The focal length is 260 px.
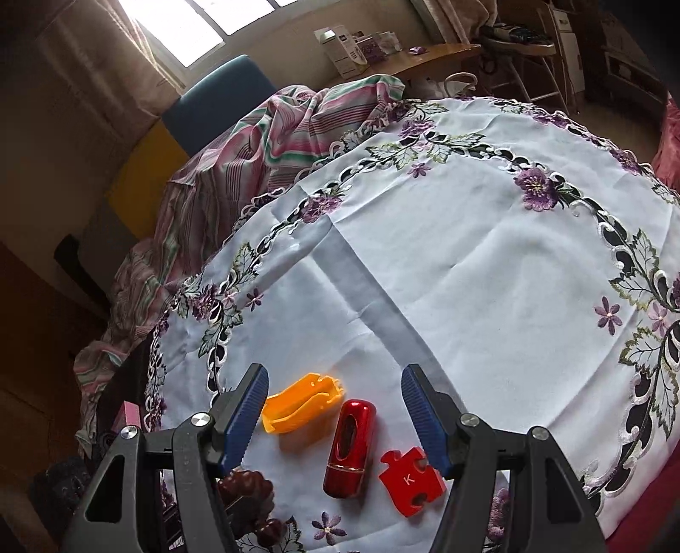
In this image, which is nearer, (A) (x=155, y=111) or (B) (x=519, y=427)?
(B) (x=519, y=427)

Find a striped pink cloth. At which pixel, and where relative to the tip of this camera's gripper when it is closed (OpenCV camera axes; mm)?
(272,141), offset (-113, -322, 278)

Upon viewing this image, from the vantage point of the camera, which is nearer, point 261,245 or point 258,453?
point 258,453

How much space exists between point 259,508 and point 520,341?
206 millimetres

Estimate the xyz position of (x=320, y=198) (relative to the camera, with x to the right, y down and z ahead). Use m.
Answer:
(-0.018, -0.137, 0.344)

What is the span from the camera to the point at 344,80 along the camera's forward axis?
71.7cm

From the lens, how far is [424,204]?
250mm

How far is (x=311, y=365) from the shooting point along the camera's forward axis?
8.78 inches

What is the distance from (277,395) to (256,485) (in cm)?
7.6

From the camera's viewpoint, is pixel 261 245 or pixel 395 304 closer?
pixel 395 304

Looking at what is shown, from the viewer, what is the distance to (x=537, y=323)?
0.142 m

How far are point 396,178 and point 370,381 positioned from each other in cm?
24.2

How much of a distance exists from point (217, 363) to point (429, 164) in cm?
35.4

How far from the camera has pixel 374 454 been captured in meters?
0.156

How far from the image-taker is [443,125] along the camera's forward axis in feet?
1.005

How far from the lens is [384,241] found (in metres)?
0.251

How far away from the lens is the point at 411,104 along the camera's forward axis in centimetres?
39.0

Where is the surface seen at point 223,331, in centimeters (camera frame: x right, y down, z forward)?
(-14.0, 4.3, 30.9)

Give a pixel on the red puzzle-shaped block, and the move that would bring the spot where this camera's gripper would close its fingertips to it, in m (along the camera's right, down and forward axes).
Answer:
[410, 481], offset (0.045, 0.073, -0.006)
